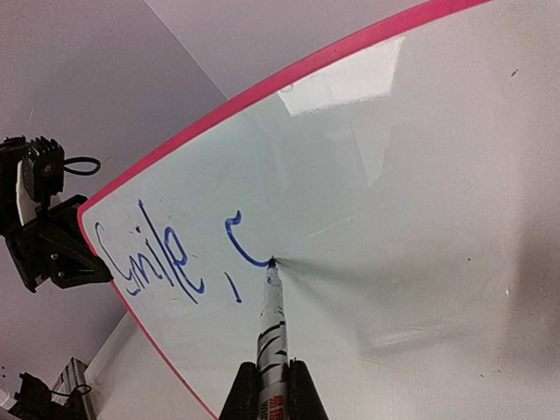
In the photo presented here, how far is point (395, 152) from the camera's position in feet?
0.358

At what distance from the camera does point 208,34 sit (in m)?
0.641

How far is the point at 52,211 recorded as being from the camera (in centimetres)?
26.9

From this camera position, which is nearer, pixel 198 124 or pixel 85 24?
pixel 198 124

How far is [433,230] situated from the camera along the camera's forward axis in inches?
4.52

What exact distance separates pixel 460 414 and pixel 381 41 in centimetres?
19.9

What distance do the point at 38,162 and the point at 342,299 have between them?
0.257 m

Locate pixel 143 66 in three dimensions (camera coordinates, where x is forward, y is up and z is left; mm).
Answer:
(671, 349, 327)

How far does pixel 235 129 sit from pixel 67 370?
793 mm

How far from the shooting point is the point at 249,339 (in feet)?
0.638

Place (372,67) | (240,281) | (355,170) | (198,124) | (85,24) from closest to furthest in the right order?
(372,67) < (355,170) < (198,124) < (240,281) < (85,24)

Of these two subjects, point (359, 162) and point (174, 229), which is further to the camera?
point (174, 229)

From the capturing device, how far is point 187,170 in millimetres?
156

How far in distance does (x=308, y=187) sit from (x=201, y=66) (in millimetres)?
757

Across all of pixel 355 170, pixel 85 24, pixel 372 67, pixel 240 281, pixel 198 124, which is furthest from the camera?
pixel 85 24

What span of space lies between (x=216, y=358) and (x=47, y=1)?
81.1 centimetres

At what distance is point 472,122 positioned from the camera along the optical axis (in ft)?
0.303

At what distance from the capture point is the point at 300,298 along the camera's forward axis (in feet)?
0.524

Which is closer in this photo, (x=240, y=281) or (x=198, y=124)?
(x=198, y=124)

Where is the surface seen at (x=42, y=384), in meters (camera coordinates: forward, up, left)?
(0.410, -0.319, 0.434)

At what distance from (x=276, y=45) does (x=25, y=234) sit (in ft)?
1.746

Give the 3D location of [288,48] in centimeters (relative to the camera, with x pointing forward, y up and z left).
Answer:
(55.8, 30.8, -1.7)

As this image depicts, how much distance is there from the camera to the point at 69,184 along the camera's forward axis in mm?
591
